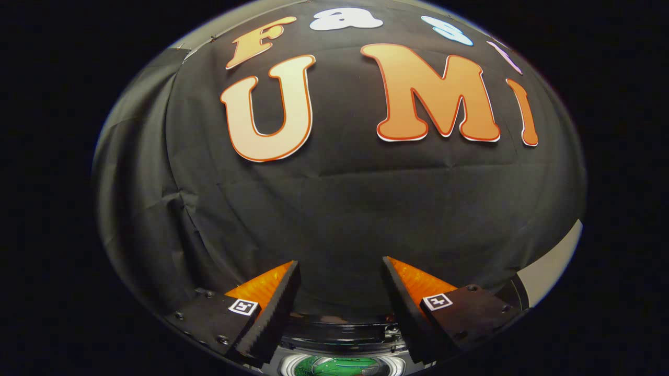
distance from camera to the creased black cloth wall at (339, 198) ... 41.2 cm
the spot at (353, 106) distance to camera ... 32.7 cm
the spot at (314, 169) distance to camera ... 39.3 cm
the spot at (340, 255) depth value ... 47.9 cm
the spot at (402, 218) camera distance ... 40.9 cm
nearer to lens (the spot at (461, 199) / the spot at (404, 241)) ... the spot at (461, 199)
